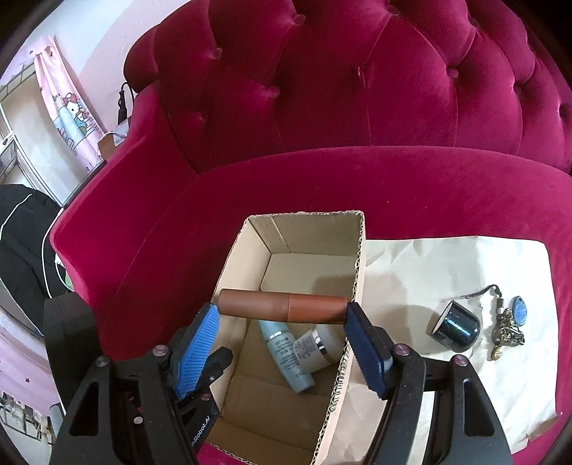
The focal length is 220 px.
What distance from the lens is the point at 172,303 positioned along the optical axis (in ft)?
0.90

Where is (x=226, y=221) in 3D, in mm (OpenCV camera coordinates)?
(-91, -43, 341)

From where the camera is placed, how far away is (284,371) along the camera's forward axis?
0.16m

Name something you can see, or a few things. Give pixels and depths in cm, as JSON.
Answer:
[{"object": "pale blue bottle", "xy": [286, 352], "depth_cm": 17.1}, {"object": "white jar", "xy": [316, 348], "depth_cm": 15.5}, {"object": "open cardboard box", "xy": [246, 257], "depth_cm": 21.9}, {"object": "dark blue cup", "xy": [454, 327], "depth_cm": 12.9}, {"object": "brown tube", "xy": [282, 307], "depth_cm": 11.2}]

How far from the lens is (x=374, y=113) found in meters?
0.31

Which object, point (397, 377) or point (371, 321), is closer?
point (397, 377)

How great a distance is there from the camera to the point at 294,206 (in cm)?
30.9

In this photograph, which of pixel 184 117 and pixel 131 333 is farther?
pixel 184 117

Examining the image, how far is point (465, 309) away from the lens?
133 millimetres

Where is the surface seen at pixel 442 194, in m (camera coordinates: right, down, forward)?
(0.213, -0.073, 0.234)

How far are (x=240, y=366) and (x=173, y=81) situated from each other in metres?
0.59

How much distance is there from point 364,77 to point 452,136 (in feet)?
0.64

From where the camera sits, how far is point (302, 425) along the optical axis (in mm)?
144

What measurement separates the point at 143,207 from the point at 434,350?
0.55 metres

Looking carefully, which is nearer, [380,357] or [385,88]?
[380,357]

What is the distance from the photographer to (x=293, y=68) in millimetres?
300

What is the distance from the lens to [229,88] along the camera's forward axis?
36.0 centimetres

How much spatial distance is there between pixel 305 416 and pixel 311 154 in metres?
0.40
